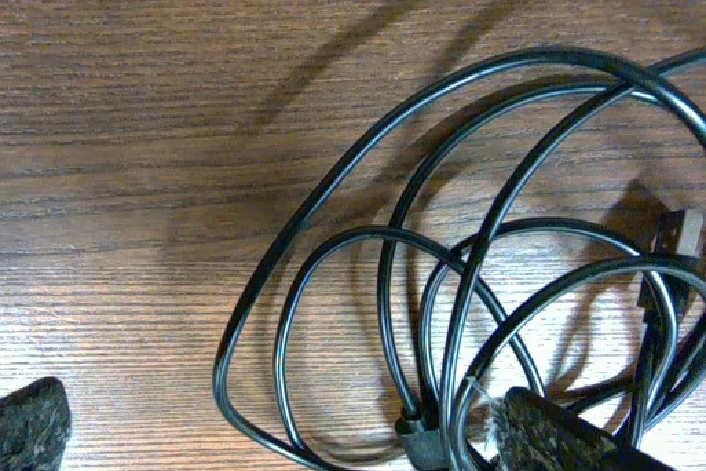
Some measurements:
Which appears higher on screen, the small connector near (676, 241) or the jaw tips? the small connector near (676, 241)
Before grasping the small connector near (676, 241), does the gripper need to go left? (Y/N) N
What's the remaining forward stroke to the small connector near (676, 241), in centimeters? 4.1 centimeters
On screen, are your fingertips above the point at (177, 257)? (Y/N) N
